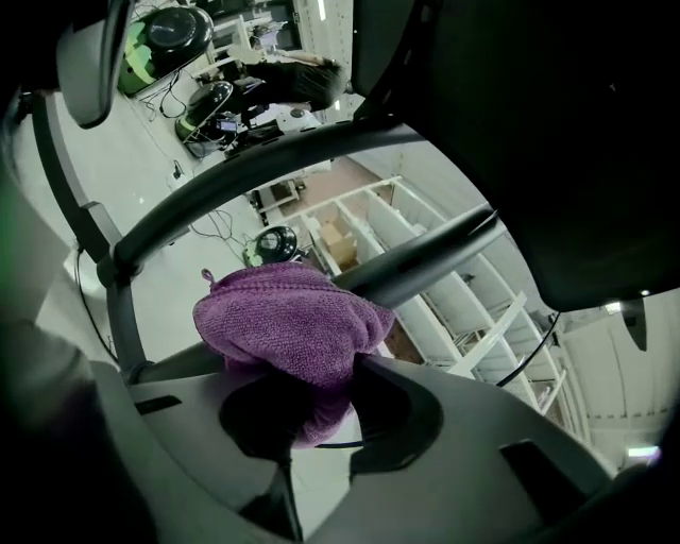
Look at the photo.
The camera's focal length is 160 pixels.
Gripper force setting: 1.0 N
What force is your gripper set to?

1.0 N

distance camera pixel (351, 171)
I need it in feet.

Roughly 10.6 ft.

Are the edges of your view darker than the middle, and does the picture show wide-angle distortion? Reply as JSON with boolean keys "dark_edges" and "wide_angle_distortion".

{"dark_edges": true, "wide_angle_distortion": true}

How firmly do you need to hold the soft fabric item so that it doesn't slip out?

Firmly; it's soft and won't break

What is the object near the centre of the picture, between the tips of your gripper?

a purple cloth

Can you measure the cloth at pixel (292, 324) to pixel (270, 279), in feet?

Roughly 0.1 ft.

